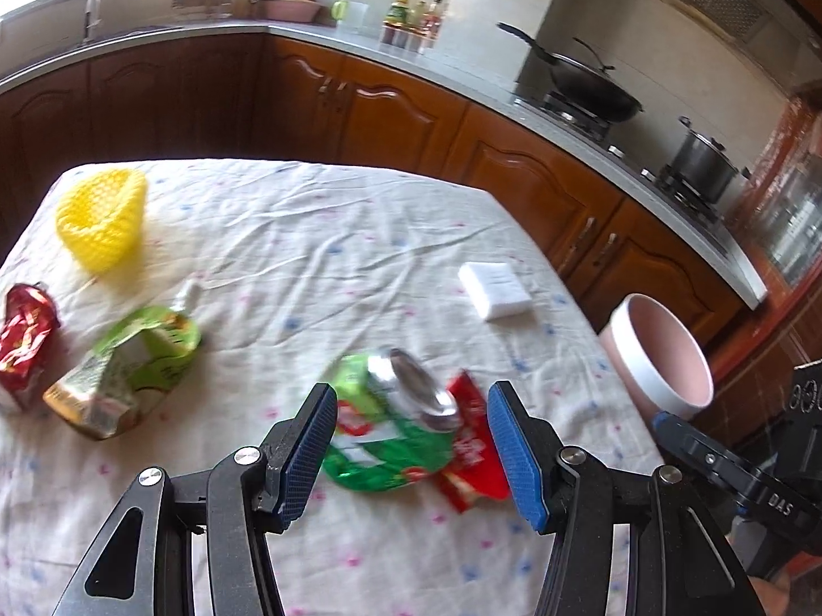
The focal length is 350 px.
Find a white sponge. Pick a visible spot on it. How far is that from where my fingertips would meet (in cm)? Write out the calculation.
Where the fingertips would meet: pixel (408, 391), depth: about 13.1 cm
White sponge: pixel (496, 290), depth: about 33.5 cm
Ahead = object depth - fingertip depth = 33.5 - 13.1 = 20.4 cm
Right of the fingertips: about 8.6 cm
Down from the fingertips: about -4.4 cm
Distance = sqrt(ahead^2 + right^2 + down^2) = sqrt(20.4^2 + 8.6^2 + (-4.4)^2) = 22.6 cm
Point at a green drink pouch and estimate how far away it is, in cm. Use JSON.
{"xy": [125, 371], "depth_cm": 15.6}
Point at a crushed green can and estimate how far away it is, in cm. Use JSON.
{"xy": [388, 427], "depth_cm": 16.9}
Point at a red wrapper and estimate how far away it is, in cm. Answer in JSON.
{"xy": [473, 446], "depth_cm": 18.5}
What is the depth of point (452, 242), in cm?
40.1
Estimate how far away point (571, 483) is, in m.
0.069
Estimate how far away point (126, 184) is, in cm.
22.4
